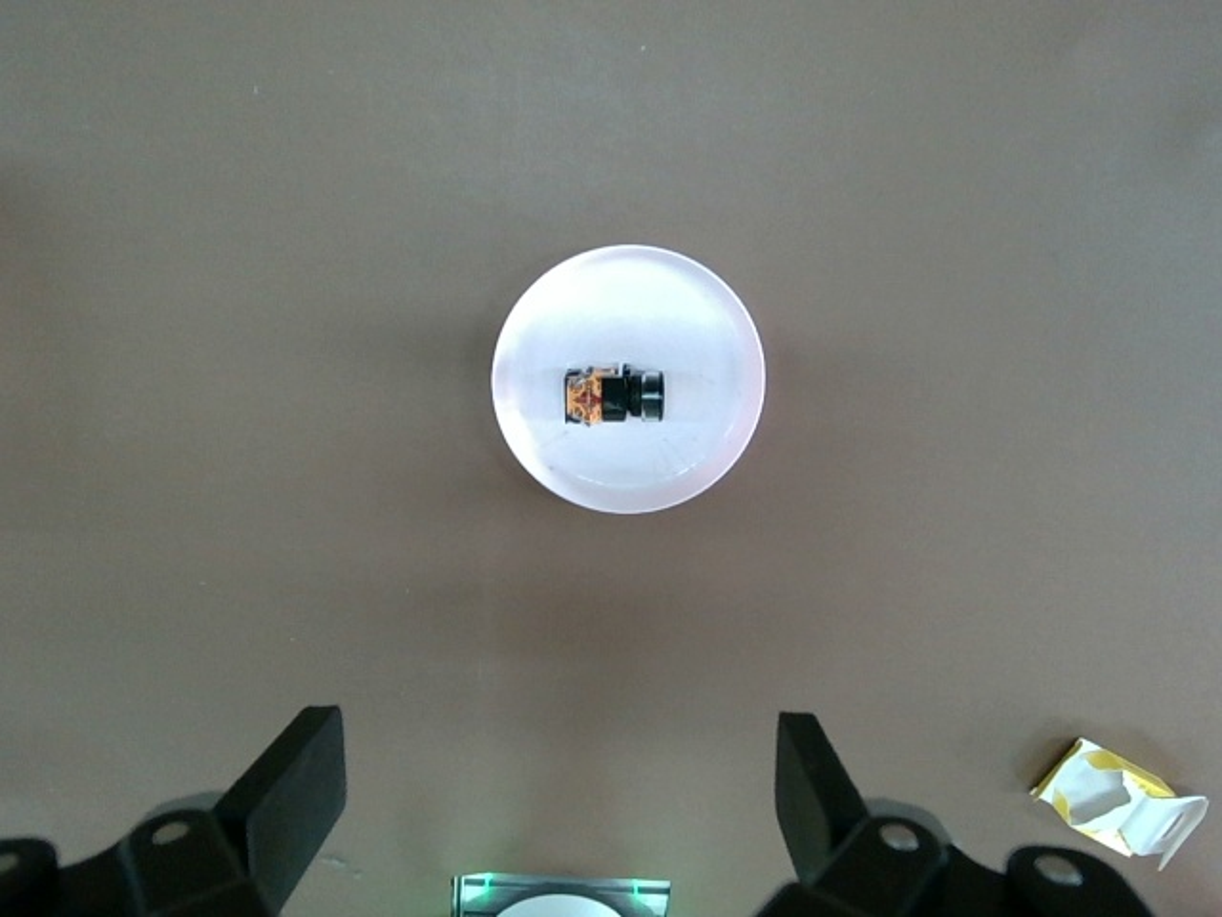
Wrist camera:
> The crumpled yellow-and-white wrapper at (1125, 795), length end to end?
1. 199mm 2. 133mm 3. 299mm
2
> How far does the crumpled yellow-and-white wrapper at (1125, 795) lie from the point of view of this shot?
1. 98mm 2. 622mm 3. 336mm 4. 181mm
2
